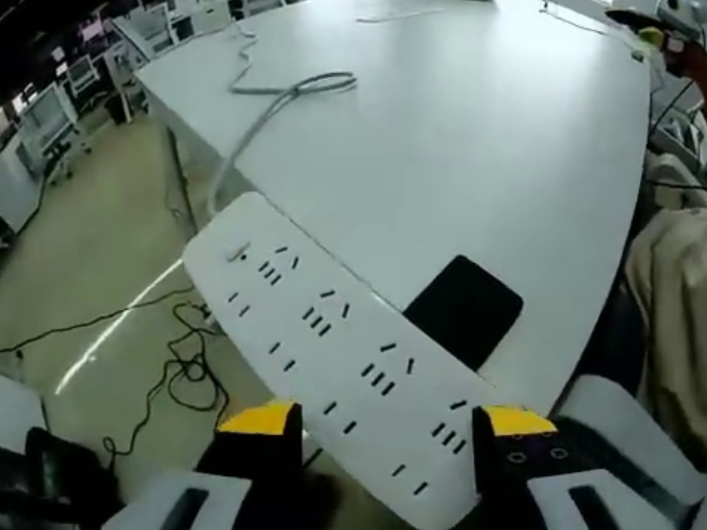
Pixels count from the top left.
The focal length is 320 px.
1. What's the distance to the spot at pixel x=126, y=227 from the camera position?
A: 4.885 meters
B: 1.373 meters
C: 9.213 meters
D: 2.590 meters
B
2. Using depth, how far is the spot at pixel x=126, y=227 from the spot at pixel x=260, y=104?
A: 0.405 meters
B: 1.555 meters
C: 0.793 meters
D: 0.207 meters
B
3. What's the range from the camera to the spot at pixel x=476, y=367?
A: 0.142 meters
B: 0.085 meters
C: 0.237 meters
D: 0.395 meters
A
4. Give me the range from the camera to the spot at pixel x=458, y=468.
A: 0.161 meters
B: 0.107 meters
B
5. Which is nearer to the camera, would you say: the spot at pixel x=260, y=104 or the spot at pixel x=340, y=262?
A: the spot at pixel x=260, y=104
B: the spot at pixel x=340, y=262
B
